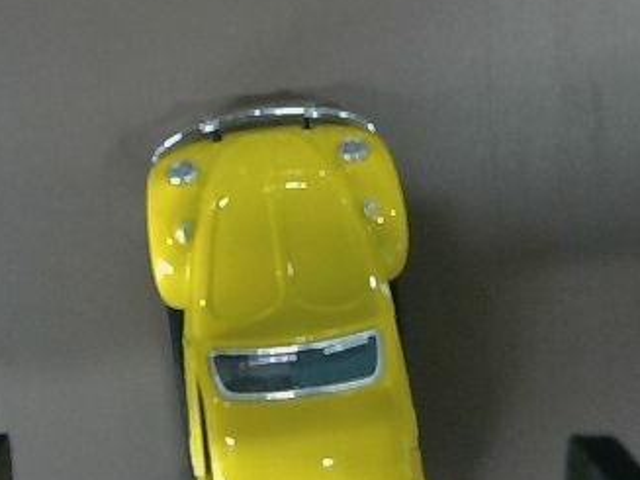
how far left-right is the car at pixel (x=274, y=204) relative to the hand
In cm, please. 0.2 centimetres to the left
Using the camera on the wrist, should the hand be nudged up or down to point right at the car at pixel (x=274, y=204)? Up
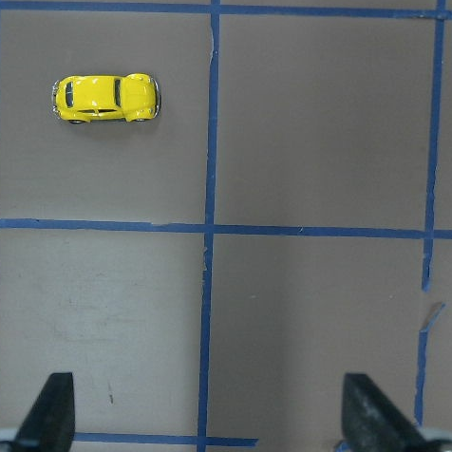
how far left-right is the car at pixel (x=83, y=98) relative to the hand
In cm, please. 10.2 centimetres to the left
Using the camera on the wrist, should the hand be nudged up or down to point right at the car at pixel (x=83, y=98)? Up
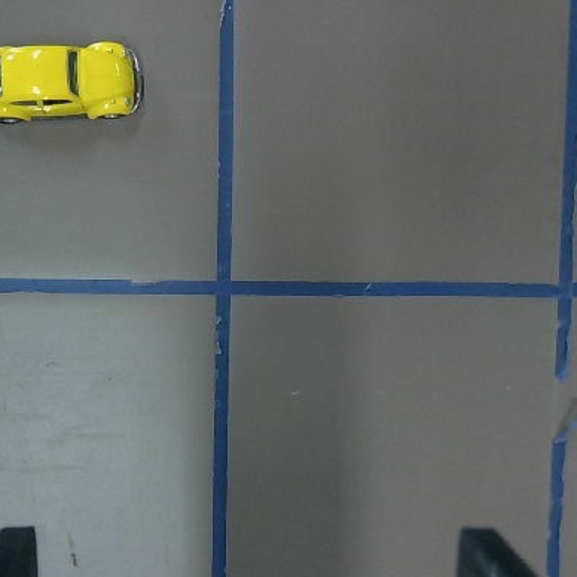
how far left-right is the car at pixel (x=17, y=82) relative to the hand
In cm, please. 12.2 centimetres to the left
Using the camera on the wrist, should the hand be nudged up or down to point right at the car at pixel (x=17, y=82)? Up
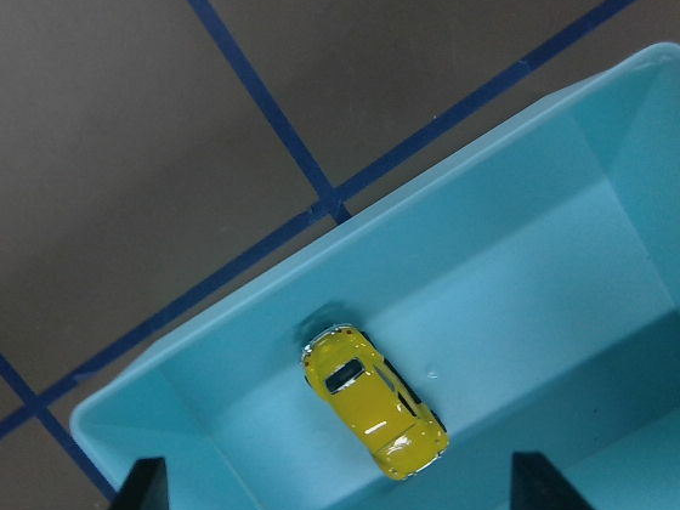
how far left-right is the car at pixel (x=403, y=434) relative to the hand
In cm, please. 5.3 centimetres to the right
